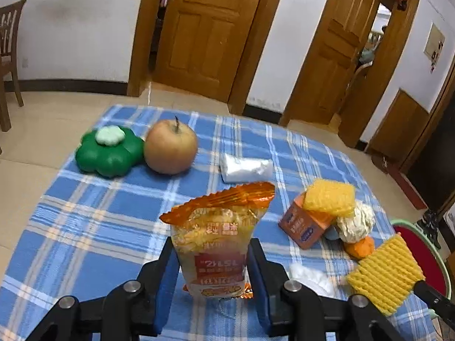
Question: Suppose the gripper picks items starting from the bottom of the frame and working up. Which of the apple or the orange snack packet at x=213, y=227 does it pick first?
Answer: the orange snack packet

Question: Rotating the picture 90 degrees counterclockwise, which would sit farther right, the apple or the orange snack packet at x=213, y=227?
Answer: the orange snack packet

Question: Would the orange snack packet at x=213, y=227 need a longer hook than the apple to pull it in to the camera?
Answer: no

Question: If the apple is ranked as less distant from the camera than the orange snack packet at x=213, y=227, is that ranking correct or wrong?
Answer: wrong

